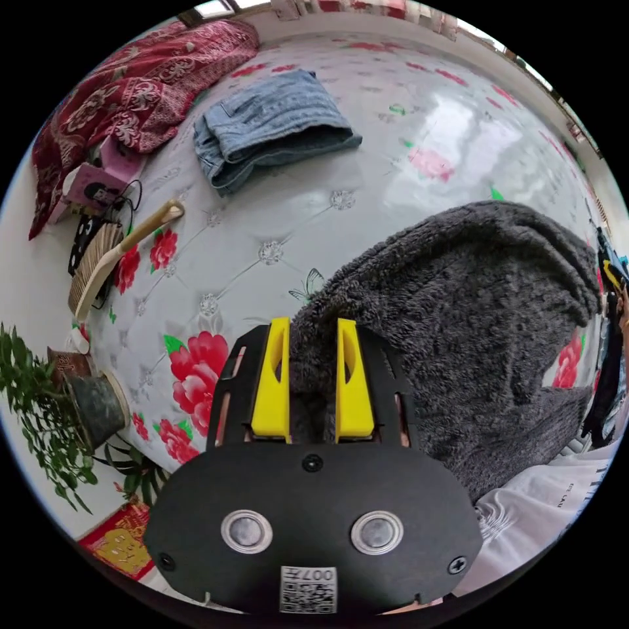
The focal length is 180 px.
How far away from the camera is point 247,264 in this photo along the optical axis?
200 mm

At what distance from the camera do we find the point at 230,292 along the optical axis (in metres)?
0.20

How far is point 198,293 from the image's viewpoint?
20.9cm

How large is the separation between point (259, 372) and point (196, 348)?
186mm

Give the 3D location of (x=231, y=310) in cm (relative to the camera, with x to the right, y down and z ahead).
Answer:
(-10.0, -1.1, 20.4)

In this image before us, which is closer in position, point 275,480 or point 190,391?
point 275,480

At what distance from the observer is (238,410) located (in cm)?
6.5

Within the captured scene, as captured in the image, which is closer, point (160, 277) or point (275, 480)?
point (275, 480)

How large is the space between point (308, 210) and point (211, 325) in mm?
181

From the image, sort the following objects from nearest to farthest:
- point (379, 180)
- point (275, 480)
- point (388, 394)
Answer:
point (275, 480) < point (388, 394) < point (379, 180)

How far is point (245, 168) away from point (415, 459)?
0.27 m

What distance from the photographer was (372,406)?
0.225ft

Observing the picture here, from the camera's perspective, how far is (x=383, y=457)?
0.05m

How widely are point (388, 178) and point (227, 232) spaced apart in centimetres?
21.4

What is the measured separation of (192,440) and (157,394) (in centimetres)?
9.9

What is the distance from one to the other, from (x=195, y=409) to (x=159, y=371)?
89mm

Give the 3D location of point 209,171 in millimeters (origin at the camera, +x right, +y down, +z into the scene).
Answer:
(-132, -182, 160)

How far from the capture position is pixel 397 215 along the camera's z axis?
0.590ft

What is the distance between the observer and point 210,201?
0.20 m

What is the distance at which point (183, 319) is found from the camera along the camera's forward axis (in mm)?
213

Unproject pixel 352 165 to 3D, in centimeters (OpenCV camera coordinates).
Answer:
(4.6, -19.6, 18.3)

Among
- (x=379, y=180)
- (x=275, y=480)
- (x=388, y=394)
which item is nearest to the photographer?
(x=275, y=480)
